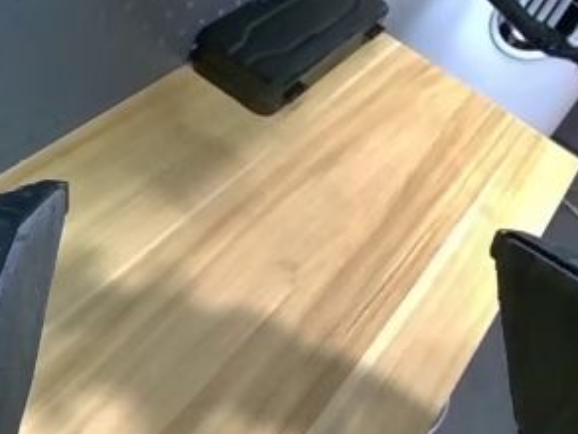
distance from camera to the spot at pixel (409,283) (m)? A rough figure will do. It's about 0.51 m away.
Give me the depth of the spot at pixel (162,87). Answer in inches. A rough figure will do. About 22 in from the camera.
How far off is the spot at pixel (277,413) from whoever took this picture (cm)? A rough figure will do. It's roughly 41 cm from the lens.
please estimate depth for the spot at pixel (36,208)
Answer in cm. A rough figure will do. The camera is 11 cm from the spot at pixel (36,208).
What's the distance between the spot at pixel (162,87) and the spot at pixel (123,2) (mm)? It comes to 110 mm.
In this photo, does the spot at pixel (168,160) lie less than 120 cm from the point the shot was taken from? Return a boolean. true
